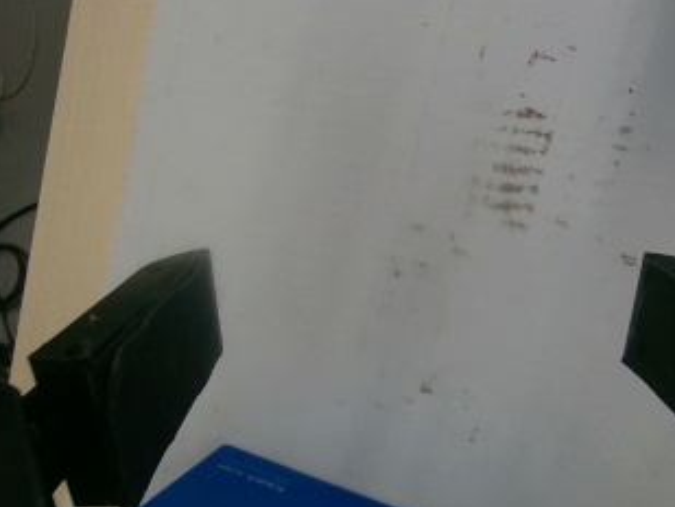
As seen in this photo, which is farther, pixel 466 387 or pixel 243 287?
pixel 243 287

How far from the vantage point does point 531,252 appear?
277mm

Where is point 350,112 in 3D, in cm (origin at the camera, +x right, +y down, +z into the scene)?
(0.9, -9.1, 30.6)

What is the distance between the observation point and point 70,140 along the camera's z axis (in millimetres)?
389

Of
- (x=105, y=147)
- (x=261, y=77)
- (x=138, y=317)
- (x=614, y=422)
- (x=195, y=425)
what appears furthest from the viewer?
(x=105, y=147)

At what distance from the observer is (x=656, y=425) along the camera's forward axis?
261mm

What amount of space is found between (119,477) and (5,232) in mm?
1446

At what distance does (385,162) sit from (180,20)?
178mm

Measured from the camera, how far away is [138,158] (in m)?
0.35

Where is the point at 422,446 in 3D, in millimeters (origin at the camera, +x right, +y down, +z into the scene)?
(55, 124, 300)

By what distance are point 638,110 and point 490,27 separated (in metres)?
0.10

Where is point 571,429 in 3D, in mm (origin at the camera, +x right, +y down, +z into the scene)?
(141, 106, 274)

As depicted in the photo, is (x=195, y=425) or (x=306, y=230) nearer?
(x=306, y=230)

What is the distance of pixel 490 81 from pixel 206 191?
201 millimetres

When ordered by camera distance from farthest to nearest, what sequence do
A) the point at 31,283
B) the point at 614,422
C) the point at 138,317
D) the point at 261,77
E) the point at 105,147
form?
the point at 31,283 > the point at 105,147 > the point at 261,77 > the point at 614,422 > the point at 138,317

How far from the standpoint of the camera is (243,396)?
0.33m

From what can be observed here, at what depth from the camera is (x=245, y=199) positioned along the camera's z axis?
32.9 centimetres

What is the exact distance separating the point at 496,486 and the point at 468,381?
0.07m

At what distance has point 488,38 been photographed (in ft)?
0.92

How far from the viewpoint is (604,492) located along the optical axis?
0.886ft

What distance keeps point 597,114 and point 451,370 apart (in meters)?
0.18

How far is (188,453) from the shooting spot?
1.142 ft

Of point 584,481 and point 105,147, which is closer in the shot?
point 584,481
